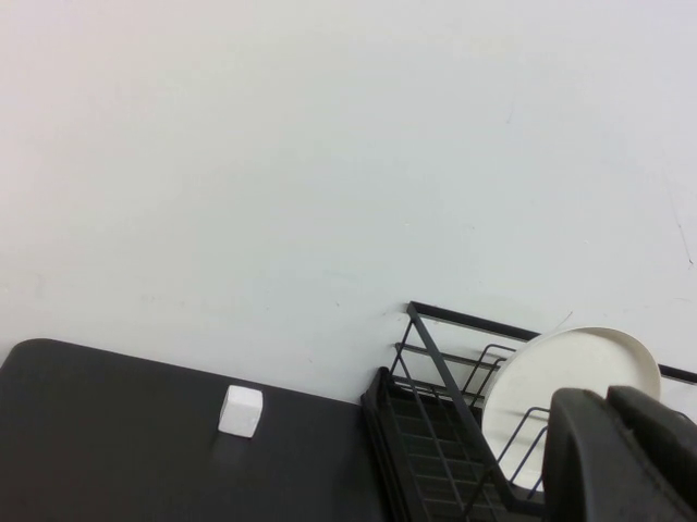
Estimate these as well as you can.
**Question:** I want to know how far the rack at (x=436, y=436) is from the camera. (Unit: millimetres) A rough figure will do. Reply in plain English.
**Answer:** I'd estimate 750 millimetres.

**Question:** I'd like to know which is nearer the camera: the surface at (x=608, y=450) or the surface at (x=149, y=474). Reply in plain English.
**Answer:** Going with the surface at (x=608, y=450).

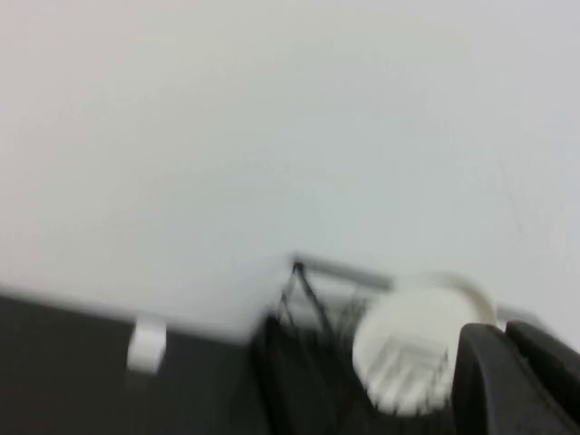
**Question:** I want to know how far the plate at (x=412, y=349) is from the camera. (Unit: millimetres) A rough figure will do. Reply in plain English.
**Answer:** I'd estimate 694 millimetres.

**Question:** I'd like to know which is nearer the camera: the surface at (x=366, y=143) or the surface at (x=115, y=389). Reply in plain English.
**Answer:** Going with the surface at (x=115, y=389).

